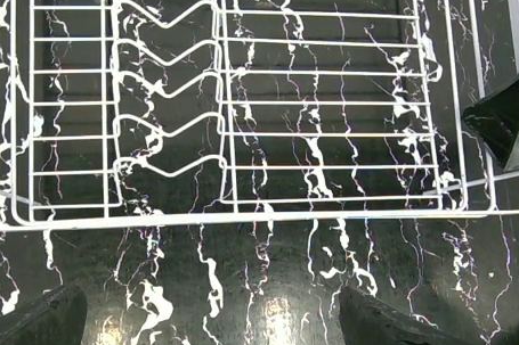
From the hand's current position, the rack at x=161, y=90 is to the left.
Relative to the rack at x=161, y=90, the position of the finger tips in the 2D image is lower.
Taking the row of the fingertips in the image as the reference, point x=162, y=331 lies below it.
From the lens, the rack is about 415 millimetres away.
